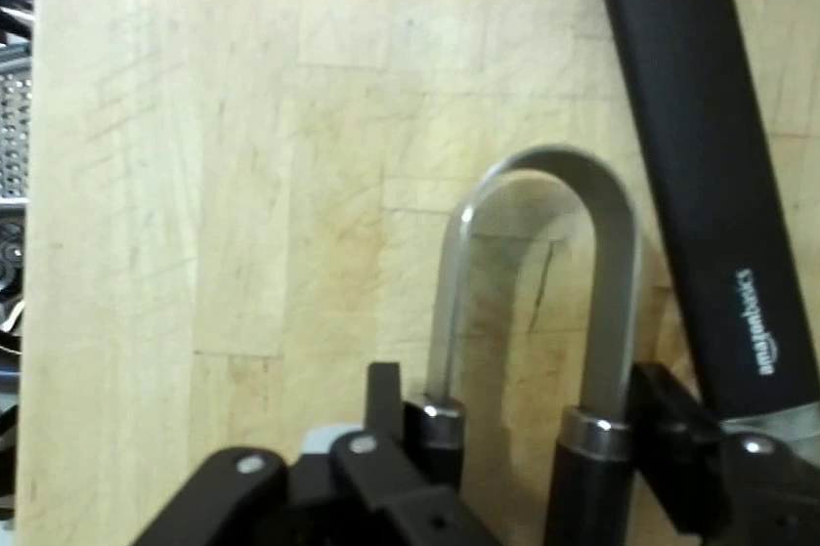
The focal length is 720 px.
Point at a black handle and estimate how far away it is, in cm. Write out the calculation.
Position in the image: (591, 483)
Edge pixels: (549, 499), (629, 509)
Size in the image = √((629 − 549)² + (509 − 499)²) = 81 px
Actual size ≈ 1.8 cm
Distance = focal length × actual size ÷ size in the image = 720 × 1.8 ÷ 81 = 16.0 cm
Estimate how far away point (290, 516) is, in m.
0.114
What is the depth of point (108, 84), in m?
0.181
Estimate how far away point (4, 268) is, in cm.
31.6
